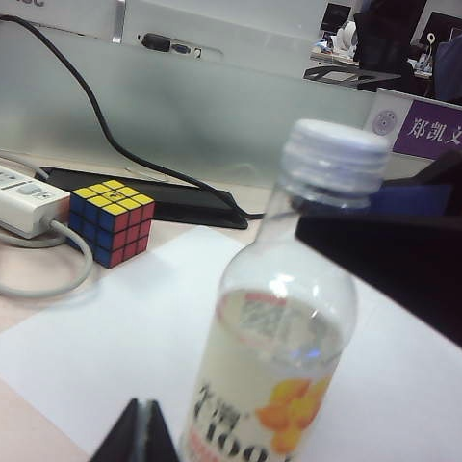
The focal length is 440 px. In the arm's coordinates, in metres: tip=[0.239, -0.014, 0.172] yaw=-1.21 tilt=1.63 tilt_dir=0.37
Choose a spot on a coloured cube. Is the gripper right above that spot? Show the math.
Coloured cube: pixel (112, 221)
Spot straight below the gripper: below the picture
Gap right in the picture ≈ -0.046 m
Gap up in the picture ≈ 0.280 m
Picture right, in the arm's axes = (cos(yaw), sin(yaw)) = (cos(-1.21), sin(-1.21)) = (0.353, -0.936)
Picture up, in the arm's axes = (-sin(yaw), cos(yaw)) = (0.936, 0.353)
Move = gap right × picture right + gap up × picture up = -0.046 × (0.353, -0.936) + 0.280 × (0.936, 0.353) = (0.246, 0.142) m
New position = tip + move = (0.239, -0.014) + (0.246, 0.142) = (0.485, 0.128) m
Length of the move = √(0.246² + 0.142²) = 0.284 m
Lined up (within 0.02 m)? 0.284 ≥ 0.02, so no
